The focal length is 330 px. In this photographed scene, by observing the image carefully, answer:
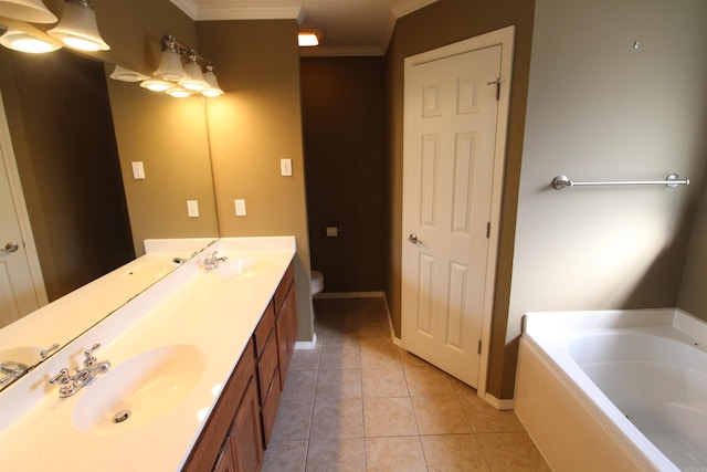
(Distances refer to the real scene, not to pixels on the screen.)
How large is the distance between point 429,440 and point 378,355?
2.77ft

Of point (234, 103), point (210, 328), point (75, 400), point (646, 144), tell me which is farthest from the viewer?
point (234, 103)

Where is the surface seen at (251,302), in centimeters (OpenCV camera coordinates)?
(-50, 32, 160)

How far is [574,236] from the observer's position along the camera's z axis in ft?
5.96

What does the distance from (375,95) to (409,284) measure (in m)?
1.88

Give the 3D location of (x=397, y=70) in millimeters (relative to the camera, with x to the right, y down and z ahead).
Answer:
(305, -1157, 2312)

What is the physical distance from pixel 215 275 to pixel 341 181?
67.5 inches

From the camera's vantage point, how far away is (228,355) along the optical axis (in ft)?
3.90

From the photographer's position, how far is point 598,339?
6.24 ft

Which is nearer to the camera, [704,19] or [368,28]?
[704,19]

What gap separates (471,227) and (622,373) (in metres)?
1.17

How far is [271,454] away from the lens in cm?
177

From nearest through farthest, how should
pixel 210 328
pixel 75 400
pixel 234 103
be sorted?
pixel 75 400 → pixel 210 328 → pixel 234 103

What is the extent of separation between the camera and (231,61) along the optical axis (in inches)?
86.5

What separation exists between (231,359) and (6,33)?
3.87 feet

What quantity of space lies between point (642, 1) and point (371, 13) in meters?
1.50

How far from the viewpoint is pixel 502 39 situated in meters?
1.68

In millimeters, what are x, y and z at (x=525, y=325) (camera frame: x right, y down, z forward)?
(996, 519, 1920)

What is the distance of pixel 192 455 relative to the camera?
88 centimetres

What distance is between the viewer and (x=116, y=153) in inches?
54.7

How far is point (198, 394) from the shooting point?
3.27 ft

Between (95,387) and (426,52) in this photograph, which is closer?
(95,387)

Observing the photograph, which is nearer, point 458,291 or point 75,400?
point 75,400
